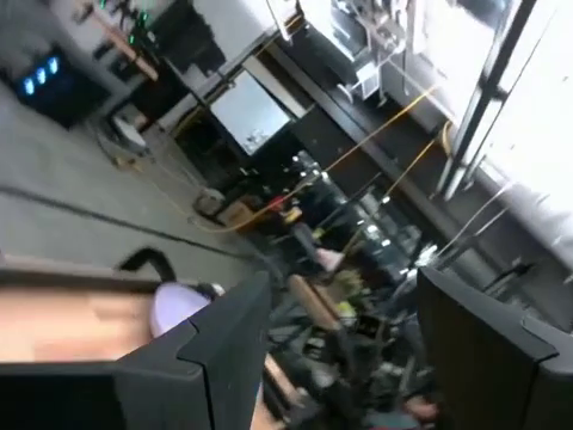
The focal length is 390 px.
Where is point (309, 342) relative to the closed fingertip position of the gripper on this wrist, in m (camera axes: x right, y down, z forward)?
(0.025, 0.201, 0.559)

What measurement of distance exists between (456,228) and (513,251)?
699mm

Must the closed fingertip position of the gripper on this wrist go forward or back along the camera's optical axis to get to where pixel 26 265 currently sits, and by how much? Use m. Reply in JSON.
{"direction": "forward", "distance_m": 0.360}

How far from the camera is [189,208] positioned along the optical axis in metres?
4.42

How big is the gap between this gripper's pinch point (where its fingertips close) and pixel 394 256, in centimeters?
475.7

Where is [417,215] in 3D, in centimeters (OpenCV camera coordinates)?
(162.6, 0.8, 472.9)

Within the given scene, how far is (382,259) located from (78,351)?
4445 mm

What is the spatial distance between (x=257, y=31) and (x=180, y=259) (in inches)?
118.09

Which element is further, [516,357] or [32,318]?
[32,318]

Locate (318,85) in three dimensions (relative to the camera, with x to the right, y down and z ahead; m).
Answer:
(0.421, -1.704, 5.092)

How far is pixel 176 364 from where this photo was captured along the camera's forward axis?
0.06m

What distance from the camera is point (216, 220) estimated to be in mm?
4829

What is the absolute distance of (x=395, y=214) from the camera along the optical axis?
475.1cm

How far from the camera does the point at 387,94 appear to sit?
16.637 feet

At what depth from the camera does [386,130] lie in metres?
4.96

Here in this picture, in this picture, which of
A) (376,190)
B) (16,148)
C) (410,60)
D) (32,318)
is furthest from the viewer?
(376,190)

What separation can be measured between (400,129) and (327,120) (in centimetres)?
95.4

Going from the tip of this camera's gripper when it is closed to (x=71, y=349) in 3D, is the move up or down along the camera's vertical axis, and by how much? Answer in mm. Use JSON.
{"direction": "down", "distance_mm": 134}

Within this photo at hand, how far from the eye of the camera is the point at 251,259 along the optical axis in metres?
4.83

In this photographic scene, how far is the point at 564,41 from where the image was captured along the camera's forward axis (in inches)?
96.90

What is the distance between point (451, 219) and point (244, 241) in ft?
8.65

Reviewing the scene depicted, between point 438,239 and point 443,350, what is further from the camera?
point 438,239

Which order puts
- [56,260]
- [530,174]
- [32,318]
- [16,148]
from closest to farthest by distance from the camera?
[32,318] < [56,260] < [16,148] < [530,174]

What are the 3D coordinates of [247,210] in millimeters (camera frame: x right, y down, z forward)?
(-477, -50, 4860)

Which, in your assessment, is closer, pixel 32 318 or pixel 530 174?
pixel 32 318

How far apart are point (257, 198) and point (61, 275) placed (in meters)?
4.34

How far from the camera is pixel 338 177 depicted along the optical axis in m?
4.87
